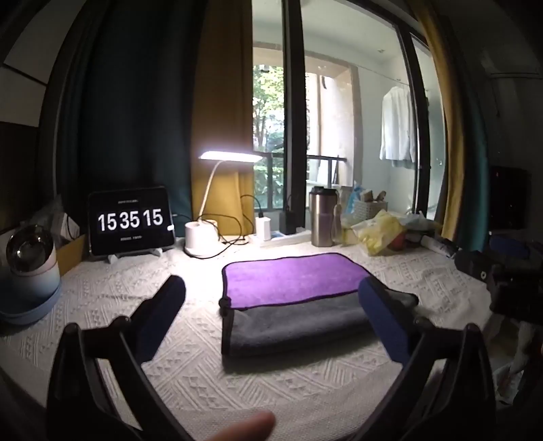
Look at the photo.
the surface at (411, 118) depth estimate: 1395 mm
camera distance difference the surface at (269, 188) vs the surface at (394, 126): 702 mm
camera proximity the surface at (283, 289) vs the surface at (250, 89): the surface at (283, 289)
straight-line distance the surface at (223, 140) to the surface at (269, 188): 1788 mm
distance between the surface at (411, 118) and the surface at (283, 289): 1930 mm
